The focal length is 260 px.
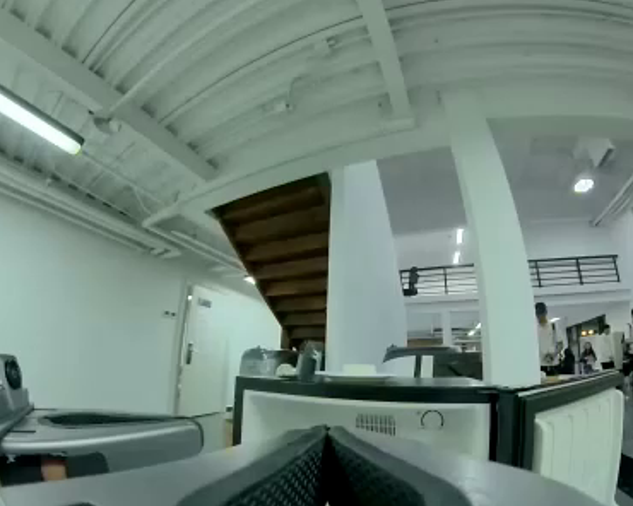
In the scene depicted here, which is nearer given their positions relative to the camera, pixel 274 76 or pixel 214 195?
pixel 274 76

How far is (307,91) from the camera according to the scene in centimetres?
190.6

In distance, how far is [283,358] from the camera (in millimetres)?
2765

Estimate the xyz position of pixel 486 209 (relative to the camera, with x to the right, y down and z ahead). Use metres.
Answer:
(0.947, -0.276, 1.303)

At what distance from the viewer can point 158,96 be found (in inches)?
72.79

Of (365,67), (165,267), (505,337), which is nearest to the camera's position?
(505,337)

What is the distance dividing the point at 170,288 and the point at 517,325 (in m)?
4.735

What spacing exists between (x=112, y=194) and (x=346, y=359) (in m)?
3.516

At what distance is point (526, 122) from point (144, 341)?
210.24 inches

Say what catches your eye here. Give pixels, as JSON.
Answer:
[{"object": "fridge", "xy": [408, 424]}]

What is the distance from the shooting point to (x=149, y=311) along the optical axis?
3.775 m

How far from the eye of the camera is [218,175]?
2616 millimetres

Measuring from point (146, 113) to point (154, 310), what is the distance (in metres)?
3.123

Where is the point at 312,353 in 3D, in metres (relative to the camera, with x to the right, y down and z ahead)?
(-0.030, 0.637, 1.558)

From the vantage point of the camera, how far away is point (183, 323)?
13.803ft

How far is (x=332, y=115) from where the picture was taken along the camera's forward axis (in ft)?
6.870

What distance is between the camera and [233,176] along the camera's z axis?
2.440 metres

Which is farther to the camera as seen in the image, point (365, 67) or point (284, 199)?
point (284, 199)
